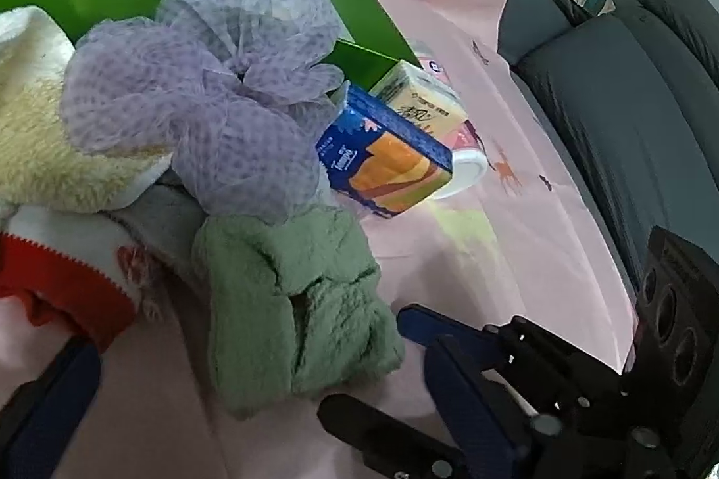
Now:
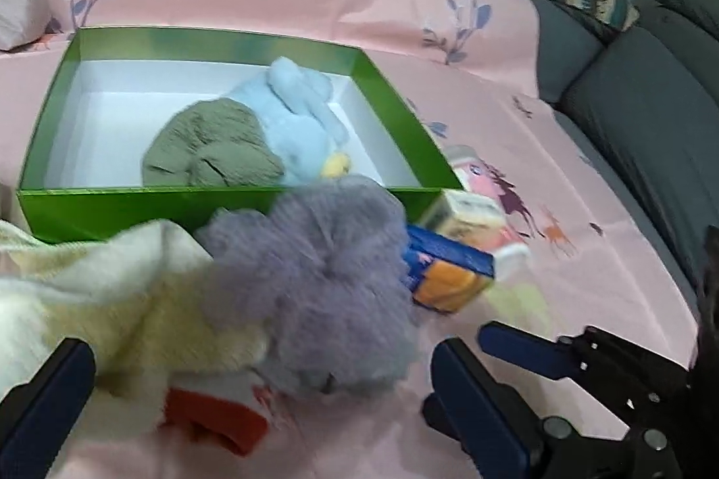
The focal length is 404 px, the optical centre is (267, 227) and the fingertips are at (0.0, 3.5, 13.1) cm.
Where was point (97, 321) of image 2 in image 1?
out of view
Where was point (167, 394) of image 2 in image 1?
out of view
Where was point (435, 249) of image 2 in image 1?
[384, 120]
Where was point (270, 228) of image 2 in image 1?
[160, 28]
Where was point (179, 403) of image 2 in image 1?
[11, 254]
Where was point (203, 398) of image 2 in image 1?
[42, 250]
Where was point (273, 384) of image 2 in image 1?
[147, 248]
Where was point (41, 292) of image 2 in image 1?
out of view
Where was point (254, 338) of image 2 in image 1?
[120, 162]
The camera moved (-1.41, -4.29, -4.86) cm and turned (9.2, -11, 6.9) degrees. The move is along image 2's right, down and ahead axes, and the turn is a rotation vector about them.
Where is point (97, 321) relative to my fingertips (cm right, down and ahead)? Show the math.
Match in image 1: out of view, so can't triangulate
Estimated depth ≈ 13.1 cm
Right of the camera ≈ -6.0 cm
Down from the camera ≈ 3.3 cm
From the fingertips = (right, down, depth) - fingertips = (-6.0, 3.3, 13.1) - (0.0, 3.5, 13.1) = (-6.0, -0.2, 0.0) cm
Would the fingertips close on that exact spot? no
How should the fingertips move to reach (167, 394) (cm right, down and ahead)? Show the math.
Match in image 1: out of view, so can't triangulate
Estimated depth ≈ 16.0 cm
Right of the camera ≈ -4.3 cm
Down from the camera ≈ 7.2 cm
From the fingertips = (right, down, depth) - fingertips = (-4.3, 7.2, 16.0) - (0.0, 3.5, 13.1) = (-4.3, 3.7, 2.9) cm
Would the fingertips close on that exact spot? no
